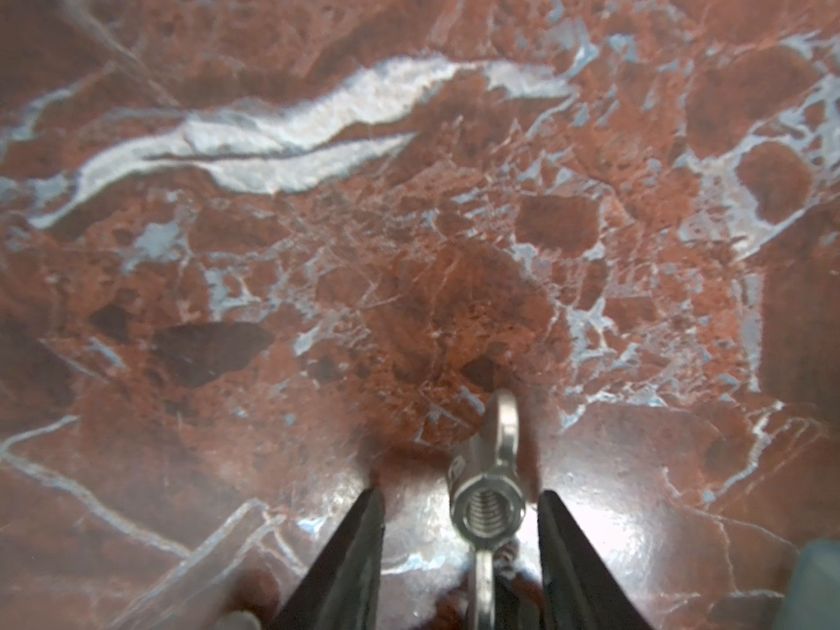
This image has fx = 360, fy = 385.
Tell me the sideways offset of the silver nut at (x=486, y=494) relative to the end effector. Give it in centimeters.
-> right: 0.6cm
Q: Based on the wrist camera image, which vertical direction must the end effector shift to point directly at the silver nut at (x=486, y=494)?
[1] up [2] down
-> [1]
